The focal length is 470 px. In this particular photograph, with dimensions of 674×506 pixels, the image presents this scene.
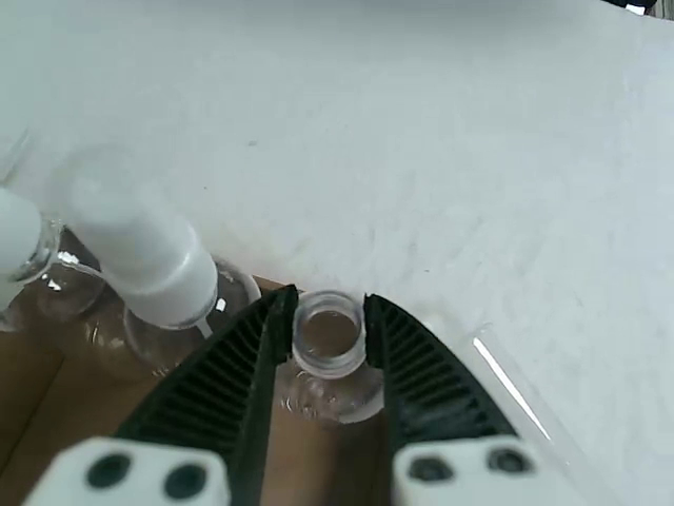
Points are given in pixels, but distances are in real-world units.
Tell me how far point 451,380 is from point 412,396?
1.0 cm

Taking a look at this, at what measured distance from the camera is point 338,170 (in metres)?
0.28

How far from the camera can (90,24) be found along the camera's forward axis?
0.33 metres

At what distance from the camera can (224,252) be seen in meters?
0.25

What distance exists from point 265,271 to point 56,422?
0.374 ft

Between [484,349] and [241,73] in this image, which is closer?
[484,349]

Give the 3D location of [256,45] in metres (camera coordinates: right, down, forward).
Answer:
(-0.061, -0.141, 0.325)

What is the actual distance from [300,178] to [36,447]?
0.596ft

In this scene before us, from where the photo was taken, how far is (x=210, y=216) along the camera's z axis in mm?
262

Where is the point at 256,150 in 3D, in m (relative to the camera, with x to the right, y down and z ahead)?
(-0.054, -0.062, 0.284)

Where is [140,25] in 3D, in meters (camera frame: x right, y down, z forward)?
(-0.141, -0.156, 0.328)

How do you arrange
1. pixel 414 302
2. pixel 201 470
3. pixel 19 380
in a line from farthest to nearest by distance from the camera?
pixel 414 302, pixel 19 380, pixel 201 470

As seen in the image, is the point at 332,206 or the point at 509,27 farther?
the point at 509,27

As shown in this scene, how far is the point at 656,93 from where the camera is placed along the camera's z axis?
0.33 m

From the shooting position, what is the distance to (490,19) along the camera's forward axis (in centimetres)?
35.0

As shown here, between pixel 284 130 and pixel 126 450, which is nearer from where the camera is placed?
pixel 126 450

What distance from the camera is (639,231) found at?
273 millimetres

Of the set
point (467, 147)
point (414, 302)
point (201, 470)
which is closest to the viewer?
point (201, 470)

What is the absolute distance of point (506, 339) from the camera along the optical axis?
0.782 feet

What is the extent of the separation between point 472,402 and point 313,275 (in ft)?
0.53

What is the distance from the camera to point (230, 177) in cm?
27.4

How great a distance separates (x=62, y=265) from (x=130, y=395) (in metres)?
0.10

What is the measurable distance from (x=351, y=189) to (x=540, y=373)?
5.49 inches
